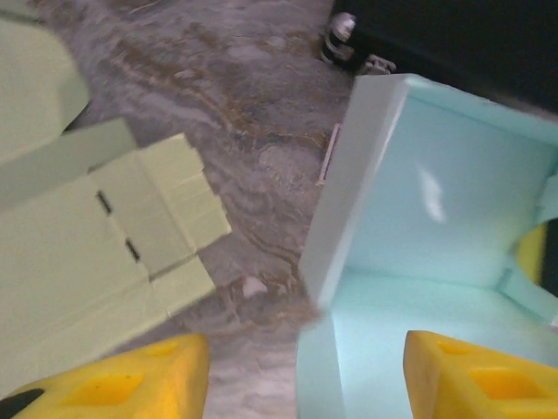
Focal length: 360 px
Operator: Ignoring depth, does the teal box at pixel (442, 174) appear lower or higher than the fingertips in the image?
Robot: higher
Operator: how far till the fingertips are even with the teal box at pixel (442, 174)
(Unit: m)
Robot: 0.122m
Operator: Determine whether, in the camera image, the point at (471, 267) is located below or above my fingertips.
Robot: above
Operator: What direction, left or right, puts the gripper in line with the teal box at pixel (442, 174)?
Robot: right
